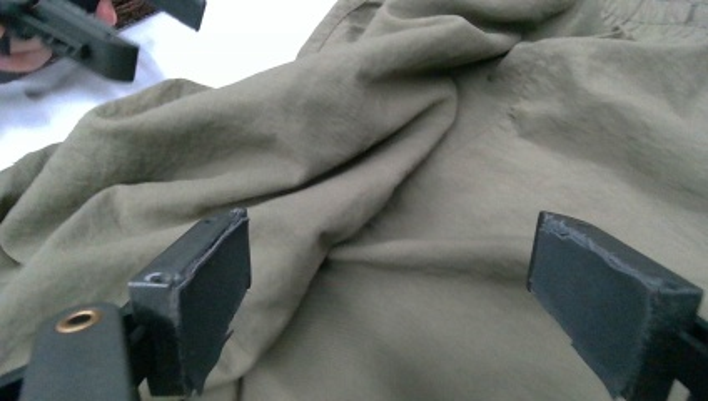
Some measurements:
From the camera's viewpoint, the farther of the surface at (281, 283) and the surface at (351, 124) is the surface at (351, 124).
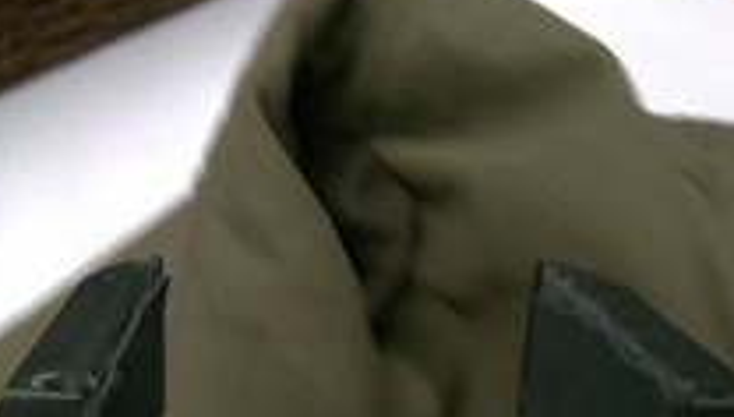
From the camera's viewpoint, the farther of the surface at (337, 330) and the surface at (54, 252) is the surface at (54, 252).
